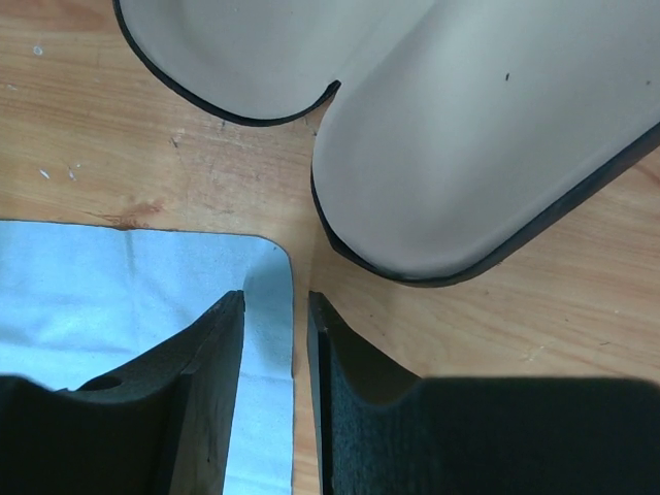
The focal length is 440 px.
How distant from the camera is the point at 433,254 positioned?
0.102m

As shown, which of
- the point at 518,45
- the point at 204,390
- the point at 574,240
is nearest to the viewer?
the point at 204,390

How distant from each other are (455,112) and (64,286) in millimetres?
150

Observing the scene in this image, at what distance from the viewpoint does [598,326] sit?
0.143 metres

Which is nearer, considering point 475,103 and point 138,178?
point 475,103

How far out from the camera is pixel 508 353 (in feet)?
0.493

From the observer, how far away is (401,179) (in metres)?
0.122

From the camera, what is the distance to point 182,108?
133mm

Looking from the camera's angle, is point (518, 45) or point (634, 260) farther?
point (634, 260)

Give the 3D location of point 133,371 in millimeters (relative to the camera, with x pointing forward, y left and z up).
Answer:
(77, 36, -23)

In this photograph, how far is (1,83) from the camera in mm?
136

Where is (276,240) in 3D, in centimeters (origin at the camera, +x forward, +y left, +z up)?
(14.5, 1.8, 0.2)

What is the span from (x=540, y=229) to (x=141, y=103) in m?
0.117

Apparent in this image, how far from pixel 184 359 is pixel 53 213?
0.103 metres

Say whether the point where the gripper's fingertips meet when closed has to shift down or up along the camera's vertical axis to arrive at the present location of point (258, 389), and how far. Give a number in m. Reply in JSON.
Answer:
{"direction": "down", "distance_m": 0.035}

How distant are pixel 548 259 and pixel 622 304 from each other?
0.087 ft

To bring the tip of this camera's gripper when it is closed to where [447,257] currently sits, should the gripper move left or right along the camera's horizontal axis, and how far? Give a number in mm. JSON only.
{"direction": "right", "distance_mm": 44}

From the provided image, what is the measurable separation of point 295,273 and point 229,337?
0.041m

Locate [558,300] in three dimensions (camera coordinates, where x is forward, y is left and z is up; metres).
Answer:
(0.142, -0.070, -0.016)

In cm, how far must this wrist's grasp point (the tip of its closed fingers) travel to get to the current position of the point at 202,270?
2.8

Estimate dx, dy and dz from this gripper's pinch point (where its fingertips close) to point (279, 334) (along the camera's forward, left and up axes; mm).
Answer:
(9, -1, -12)

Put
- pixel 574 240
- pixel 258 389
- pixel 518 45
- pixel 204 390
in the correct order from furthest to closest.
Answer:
pixel 258 389
pixel 574 240
pixel 518 45
pixel 204 390

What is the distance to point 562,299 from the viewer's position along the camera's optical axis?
142 mm

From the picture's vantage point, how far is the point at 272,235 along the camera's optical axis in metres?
0.145

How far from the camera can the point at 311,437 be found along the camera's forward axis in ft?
0.566
